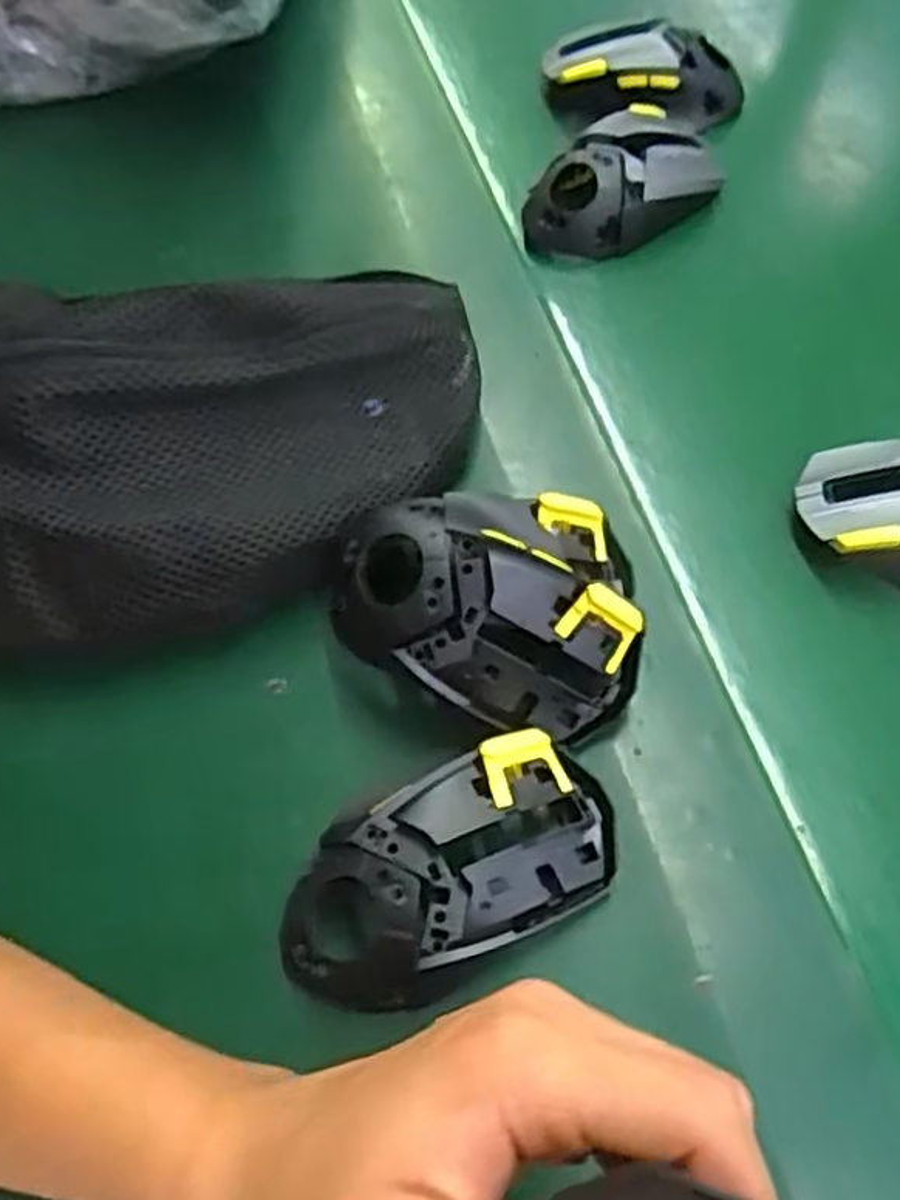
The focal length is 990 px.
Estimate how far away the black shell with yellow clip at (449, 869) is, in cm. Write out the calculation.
Edge pixels: (285, 975), (601, 785)
Real size ≈ 12.6 cm
Apparent size = sqrt((601 - 285)^2 + (975 - 785)^2) = 369 px
Distance from the camera = focal length * real size / apparent size = 990 * 12.6 / 369 = 33.8 cm
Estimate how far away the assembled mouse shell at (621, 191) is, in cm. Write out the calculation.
Edge pixels: (522, 206), (721, 189)
Real size ≈ 10.6 cm
Apparent size = sqrt((721 - 522)^2 + (206 - 189)^2) = 200 px
Distance from the camera = focal length * real size / apparent size = 990 * 10.6 / 200 = 52.5 cm
